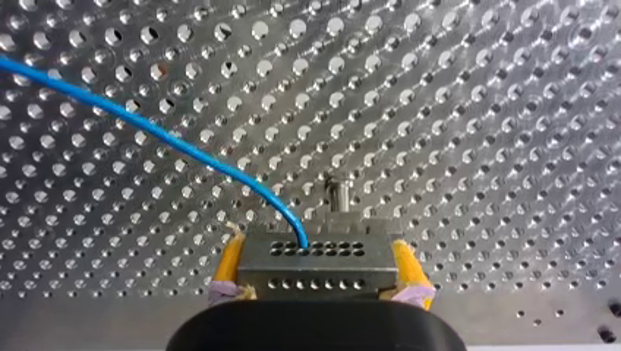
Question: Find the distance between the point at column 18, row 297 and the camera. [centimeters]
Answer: approximately 35.1 centimeters

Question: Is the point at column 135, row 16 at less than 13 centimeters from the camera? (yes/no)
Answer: no

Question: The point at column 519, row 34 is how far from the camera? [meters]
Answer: approximately 0.234 meters

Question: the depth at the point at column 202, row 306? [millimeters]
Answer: approximately 351 millimeters

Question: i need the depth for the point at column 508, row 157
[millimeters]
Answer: approximately 272 millimeters

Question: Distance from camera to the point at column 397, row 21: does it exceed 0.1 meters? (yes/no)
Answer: yes

